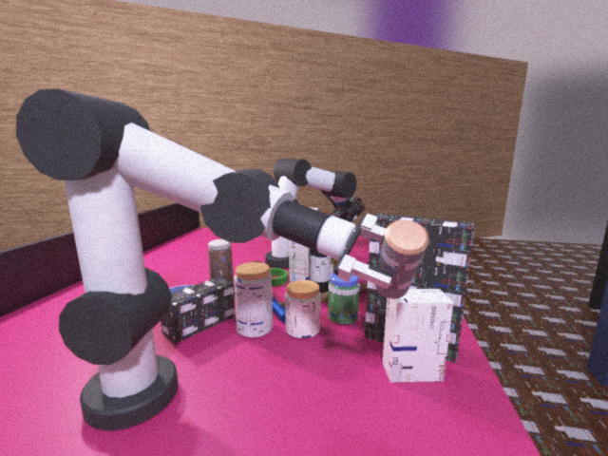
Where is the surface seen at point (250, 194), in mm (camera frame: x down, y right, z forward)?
(-50, -79, 480)

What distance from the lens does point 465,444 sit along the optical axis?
46.1 cm

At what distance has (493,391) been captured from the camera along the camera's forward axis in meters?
0.561

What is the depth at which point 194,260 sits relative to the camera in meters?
1.208

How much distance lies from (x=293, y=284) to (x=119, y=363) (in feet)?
1.178

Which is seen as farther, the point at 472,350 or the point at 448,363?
the point at 472,350

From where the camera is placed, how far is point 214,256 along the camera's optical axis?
90.9cm

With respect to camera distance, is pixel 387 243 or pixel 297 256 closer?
pixel 387 243

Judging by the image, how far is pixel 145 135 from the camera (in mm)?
447

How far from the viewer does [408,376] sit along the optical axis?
58.0 centimetres

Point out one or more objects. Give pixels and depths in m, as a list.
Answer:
- can (402, 256): 0.396 m
- jar (343, 299): 0.751 m

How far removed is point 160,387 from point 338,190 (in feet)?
2.693

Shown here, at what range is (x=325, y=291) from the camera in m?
0.930

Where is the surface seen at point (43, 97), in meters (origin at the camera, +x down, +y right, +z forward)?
(-0.153, -0.306, 0.380)

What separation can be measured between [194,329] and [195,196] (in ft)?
1.241

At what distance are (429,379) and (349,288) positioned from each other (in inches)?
9.63

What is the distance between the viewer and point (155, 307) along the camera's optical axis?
51.0 centimetres
